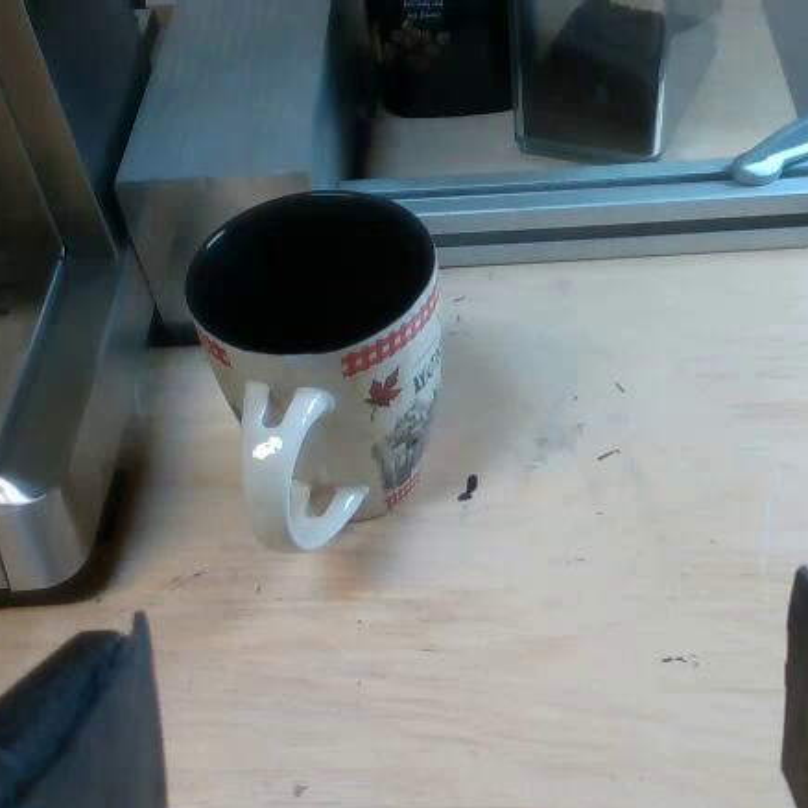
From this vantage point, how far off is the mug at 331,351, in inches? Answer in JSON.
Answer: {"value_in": 13}
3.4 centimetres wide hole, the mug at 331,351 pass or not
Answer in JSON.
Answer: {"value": false}
